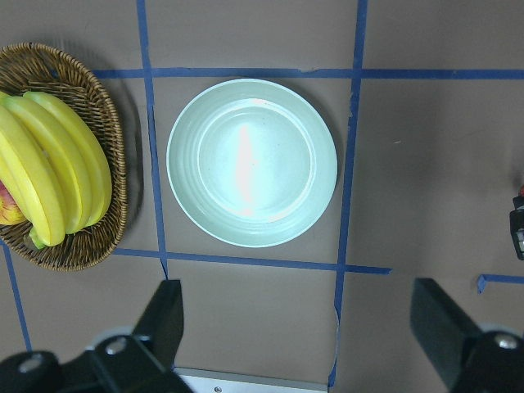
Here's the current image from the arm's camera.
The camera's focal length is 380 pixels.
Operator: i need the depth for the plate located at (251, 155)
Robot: 0.449m.
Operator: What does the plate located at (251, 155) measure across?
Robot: 0.196m.
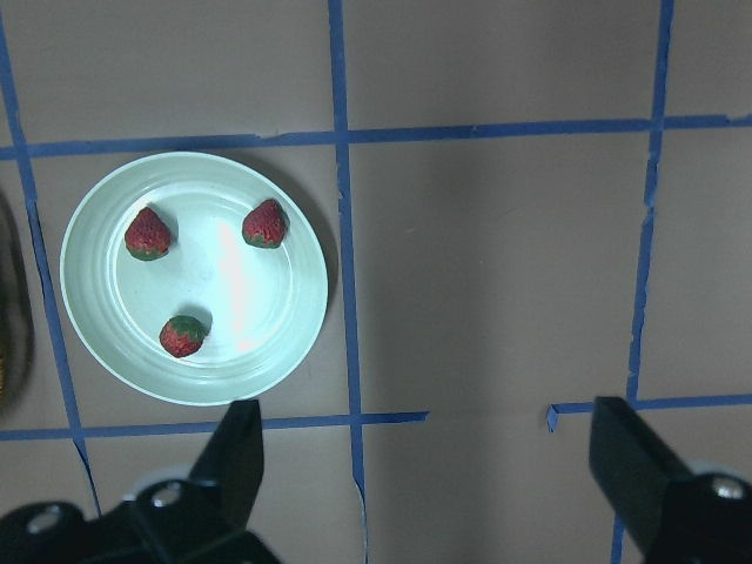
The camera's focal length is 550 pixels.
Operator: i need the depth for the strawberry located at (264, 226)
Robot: 0.392m.
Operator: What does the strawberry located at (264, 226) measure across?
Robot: 0.031m.
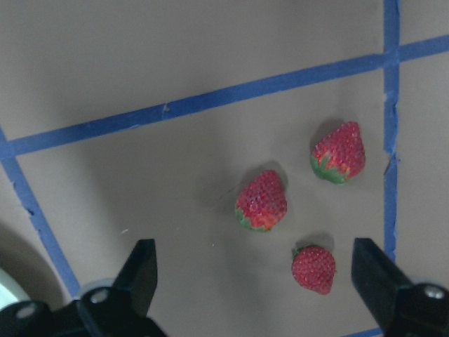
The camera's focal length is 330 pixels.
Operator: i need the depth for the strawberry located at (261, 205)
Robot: 0.197m.
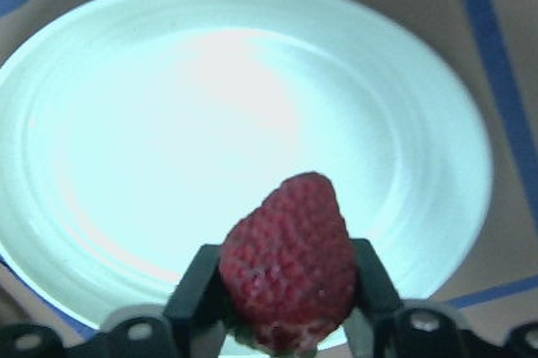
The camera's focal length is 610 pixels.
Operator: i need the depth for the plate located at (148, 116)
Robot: 0.233m.
